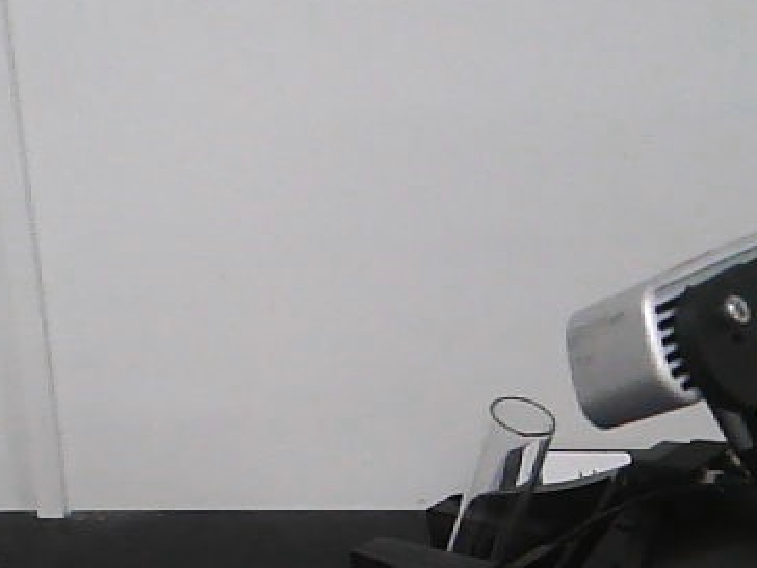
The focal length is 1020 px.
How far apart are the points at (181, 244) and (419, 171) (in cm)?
21.4
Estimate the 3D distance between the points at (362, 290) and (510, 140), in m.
0.179
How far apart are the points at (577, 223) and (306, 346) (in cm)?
26.1
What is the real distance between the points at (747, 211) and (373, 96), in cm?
34.3
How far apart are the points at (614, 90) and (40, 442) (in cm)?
59.5
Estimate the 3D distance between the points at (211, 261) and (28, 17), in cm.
24.4
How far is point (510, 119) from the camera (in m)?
0.851
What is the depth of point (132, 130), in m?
0.852
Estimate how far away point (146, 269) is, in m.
0.903
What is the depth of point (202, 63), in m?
0.831
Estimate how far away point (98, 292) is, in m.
0.912
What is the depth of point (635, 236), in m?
0.893
